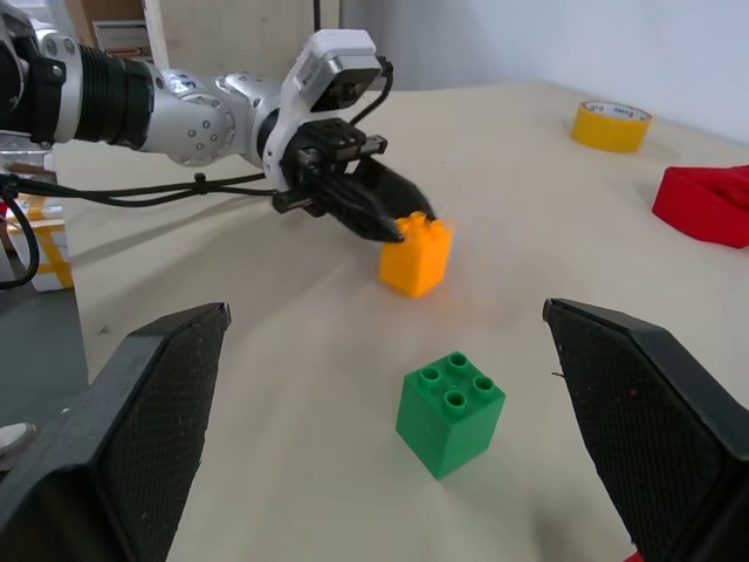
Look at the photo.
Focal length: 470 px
Input: Determine the physical width of the green cube at 451,413.
Output: 47 millimeters
Input: For my depth test, please say which of the orange-yellow cube at 416,255 and the green cube at 451,413 is the farther object.
Output: the orange-yellow cube
